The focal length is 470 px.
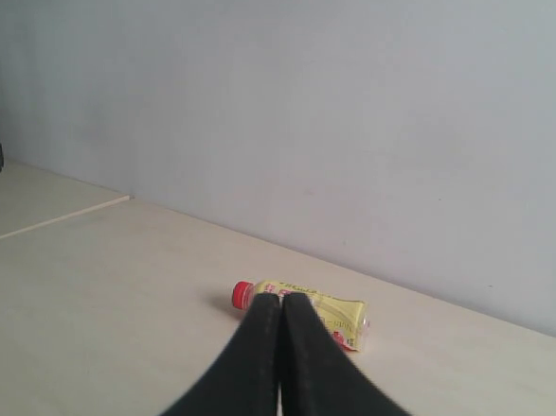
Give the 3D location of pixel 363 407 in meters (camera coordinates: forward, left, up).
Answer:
(0.070, -0.013, -0.029)

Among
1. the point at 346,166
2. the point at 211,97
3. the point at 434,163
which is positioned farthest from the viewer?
the point at 211,97

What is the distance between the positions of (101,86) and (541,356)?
102.5cm

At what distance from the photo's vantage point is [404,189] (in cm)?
78.7

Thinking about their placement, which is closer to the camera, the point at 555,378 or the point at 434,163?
the point at 555,378

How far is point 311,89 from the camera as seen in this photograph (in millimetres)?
818

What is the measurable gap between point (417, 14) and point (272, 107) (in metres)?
0.301

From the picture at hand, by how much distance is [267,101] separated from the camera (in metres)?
0.874

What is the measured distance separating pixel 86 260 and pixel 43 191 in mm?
432

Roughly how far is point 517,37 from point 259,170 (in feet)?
1.644

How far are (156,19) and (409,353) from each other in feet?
2.572

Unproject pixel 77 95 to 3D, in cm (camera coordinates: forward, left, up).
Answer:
(116.3, 49.9, 27.9)

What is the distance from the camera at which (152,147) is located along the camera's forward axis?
3.553 feet

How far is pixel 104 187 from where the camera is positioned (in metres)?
1.235

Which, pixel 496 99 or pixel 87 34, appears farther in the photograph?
pixel 87 34

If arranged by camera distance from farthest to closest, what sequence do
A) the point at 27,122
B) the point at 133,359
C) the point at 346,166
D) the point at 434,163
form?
1. the point at 27,122
2. the point at 346,166
3. the point at 434,163
4. the point at 133,359

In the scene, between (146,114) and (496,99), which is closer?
(496,99)

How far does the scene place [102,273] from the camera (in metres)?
0.825

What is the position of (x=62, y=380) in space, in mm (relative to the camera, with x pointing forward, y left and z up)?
(580, 262, -211)

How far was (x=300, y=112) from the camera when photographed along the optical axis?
844 mm

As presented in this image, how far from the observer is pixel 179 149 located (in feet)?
3.409

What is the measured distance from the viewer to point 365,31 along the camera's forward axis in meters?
0.735

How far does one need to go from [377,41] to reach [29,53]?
0.936 meters
